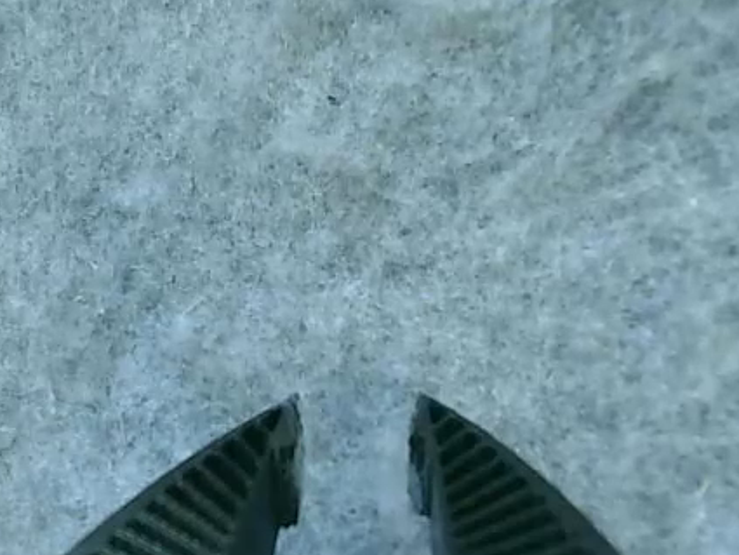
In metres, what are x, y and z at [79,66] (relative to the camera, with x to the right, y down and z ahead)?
(-0.053, -0.039, 0.143)

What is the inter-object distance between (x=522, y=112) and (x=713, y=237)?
32 mm

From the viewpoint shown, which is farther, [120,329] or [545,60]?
[120,329]

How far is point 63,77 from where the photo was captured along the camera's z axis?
144 mm

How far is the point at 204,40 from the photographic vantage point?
13.5 centimetres

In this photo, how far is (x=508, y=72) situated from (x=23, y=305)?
99mm

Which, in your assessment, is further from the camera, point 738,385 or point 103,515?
point 103,515

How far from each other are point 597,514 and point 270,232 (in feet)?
0.220

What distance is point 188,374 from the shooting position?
13.7 centimetres

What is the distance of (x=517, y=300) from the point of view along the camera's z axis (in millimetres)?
119

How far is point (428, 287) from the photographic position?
0.123m

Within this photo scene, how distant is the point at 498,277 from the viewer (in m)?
0.120

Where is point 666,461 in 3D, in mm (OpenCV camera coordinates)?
(42, 26, 113)

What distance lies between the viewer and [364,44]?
126 millimetres

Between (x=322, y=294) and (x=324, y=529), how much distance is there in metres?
0.039

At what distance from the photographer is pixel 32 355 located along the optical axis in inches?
5.81

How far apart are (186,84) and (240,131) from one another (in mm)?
13

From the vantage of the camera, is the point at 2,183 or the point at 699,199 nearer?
the point at 699,199

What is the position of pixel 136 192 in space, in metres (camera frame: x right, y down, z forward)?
(-0.042, -0.015, 0.139)

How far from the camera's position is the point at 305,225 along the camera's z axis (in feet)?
0.425
